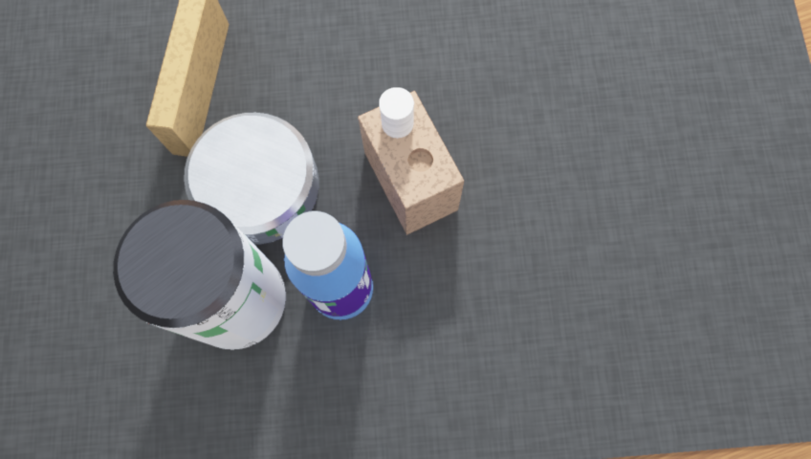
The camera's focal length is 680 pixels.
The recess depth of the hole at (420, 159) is 0.6cm.
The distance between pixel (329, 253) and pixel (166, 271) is 8.2cm.
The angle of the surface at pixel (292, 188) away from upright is 90°.
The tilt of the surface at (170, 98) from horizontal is 0°.
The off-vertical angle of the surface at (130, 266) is 90°.
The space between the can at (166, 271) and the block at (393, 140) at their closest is 8.8cm.
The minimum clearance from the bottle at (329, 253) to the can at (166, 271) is 1.5cm.
